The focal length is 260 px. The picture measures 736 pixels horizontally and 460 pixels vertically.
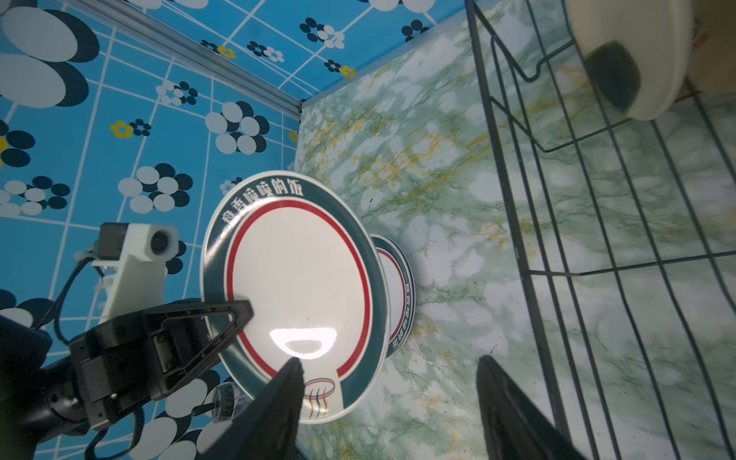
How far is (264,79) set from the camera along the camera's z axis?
635mm

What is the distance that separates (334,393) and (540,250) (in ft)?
0.772

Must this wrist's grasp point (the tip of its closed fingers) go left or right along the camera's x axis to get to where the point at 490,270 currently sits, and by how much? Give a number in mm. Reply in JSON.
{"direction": "right", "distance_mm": 125}

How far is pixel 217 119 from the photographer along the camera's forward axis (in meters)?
0.599

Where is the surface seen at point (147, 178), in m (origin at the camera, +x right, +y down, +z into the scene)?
(-0.476, -0.089, 0.517)

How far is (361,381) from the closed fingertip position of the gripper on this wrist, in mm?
94

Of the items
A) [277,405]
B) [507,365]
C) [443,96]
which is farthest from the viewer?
[443,96]

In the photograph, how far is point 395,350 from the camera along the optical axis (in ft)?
1.116

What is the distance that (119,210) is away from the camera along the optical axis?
19.33 inches

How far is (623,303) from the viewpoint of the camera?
224 mm

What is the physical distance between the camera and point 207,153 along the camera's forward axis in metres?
0.588

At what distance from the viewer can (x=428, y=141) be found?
0.388 m

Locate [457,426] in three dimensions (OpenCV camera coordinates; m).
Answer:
(0.085, 0.216, 0.295)

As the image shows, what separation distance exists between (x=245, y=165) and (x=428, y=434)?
2.115ft

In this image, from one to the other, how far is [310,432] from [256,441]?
49.2cm

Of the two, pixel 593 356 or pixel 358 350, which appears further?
pixel 593 356

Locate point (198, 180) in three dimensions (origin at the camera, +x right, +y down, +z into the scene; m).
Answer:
(-0.416, -0.095, 0.579)

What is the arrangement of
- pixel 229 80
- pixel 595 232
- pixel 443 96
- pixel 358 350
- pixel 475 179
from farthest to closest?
pixel 229 80, pixel 443 96, pixel 475 179, pixel 595 232, pixel 358 350

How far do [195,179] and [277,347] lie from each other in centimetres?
52.7

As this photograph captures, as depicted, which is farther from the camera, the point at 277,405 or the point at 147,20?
the point at 147,20

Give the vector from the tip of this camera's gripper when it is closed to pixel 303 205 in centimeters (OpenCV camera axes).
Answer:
(-5.8, -6.4, 9.1)

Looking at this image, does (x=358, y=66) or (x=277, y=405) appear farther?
(x=358, y=66)

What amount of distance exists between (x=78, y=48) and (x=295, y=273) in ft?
2.020

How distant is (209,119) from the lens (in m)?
0.589

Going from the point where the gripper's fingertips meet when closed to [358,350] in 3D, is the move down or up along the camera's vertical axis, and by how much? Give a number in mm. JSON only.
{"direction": "down", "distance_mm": 32}

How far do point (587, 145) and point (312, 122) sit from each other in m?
0.545

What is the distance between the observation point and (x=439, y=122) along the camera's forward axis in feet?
1.250
